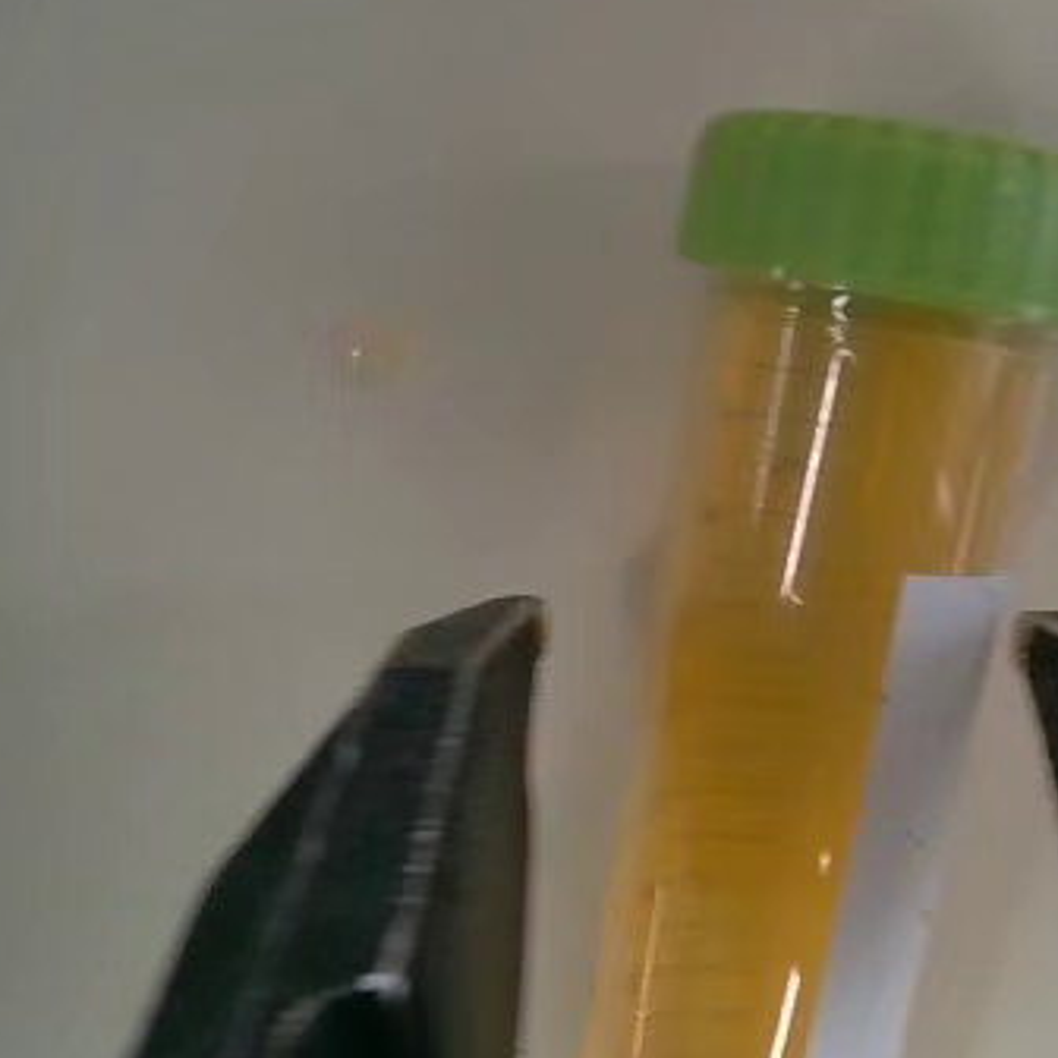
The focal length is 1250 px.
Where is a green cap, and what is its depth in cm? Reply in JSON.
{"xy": [974, 225], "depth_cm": 8.8}
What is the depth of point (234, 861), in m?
0.066
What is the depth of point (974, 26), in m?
0.115
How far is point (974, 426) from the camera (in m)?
0.095
